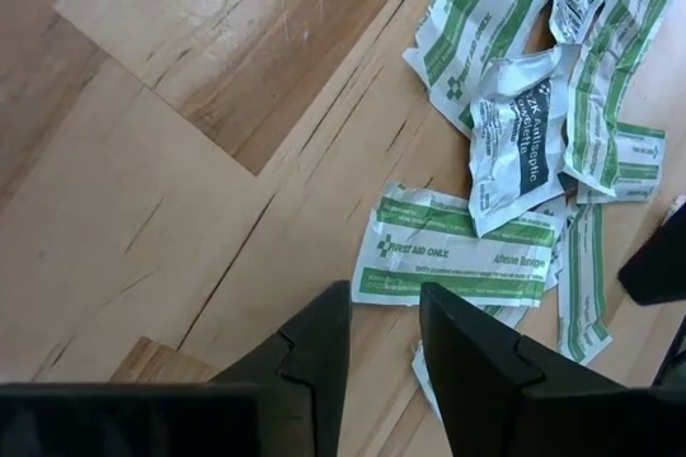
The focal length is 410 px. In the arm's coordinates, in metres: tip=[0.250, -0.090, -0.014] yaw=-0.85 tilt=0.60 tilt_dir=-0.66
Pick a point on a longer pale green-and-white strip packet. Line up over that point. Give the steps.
Longer pale green-and-white strip packet: at (615, 46)
Going straight down, the gripper lands at: (362, 291)
Gap right in the image ~ 0.118 m
Gap up in the image ~ 0.077 m
Image right, in the arm's axes = (cos(yaw), sin(yaw)) = (cos(-0.85), sin(-0.85)) = (0.660, -0.751)
Image up, in the arm's axes = (-sin(yaw), cos(yaw)) = (0.751, 0.660)
Move = gap right * image right + gap up * image up = 0.118 * (0.660, -0.751) + 0.077 * (0.751, 0.660) = (0.136, -0.038) m
New position = tip + move = (0.250, -0.090) + (0.136, -0.038) = (0.386, -0.128) m
Length of the move = sqrt(0.136**2 + (-0.038)**2) = 0.141 m
Lined up already (within 0.02 m)? 0.141 >= 0.02, so no
